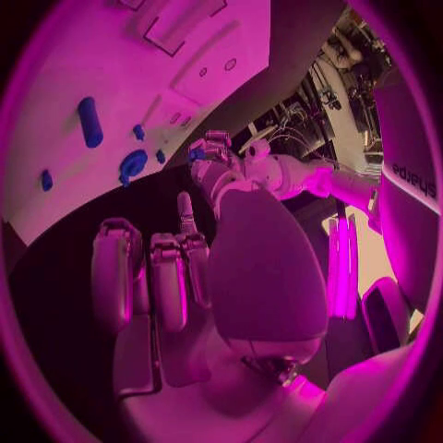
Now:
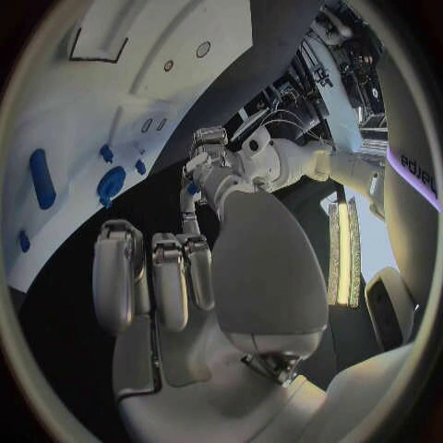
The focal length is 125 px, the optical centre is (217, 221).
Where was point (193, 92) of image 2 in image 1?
[215, 99]
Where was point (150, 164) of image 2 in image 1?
[169, 156]
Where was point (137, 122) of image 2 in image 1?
[169, 113]
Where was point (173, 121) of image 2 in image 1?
[195, 121]
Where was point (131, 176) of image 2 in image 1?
[151, 162]
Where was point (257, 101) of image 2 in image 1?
[267, 118]
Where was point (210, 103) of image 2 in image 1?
[227, 112]
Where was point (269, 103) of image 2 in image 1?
[278, 121]
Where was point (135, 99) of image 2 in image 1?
[172, 92]
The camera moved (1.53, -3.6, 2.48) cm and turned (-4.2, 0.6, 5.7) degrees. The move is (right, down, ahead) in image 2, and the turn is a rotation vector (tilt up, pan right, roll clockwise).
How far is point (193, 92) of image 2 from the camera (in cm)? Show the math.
In image 1: (215, 99)
Lens distortion: too large to triangulate
Estimated depth ≈ 17.6 cm
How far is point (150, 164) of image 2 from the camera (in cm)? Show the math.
In image 1: (169, 156)
Lens distortion: too large to triangulate
Estimated depth ≈ 30.8 cm
